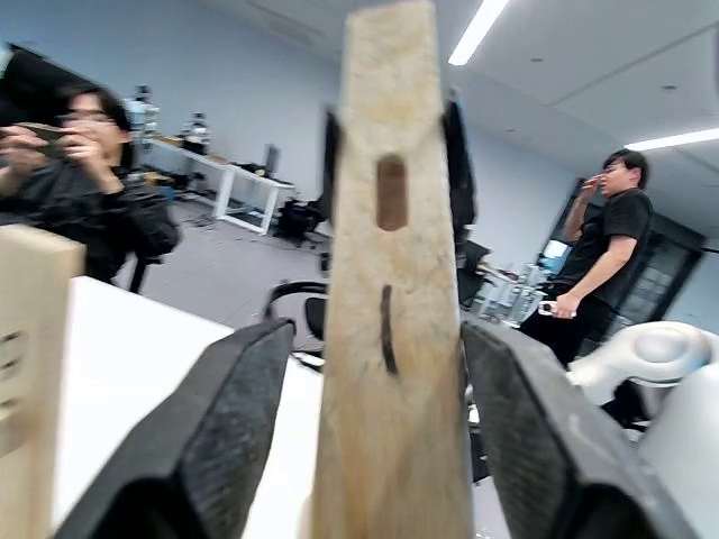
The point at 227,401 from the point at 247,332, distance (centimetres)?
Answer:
2.1 cm
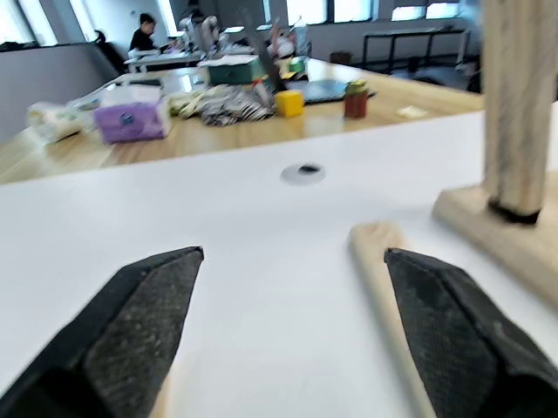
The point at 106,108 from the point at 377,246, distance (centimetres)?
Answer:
61.4 cm
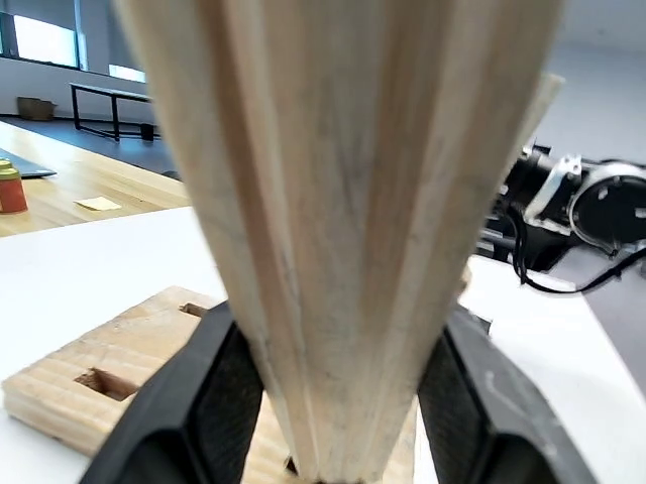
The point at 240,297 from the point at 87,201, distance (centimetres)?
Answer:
63.3 cm
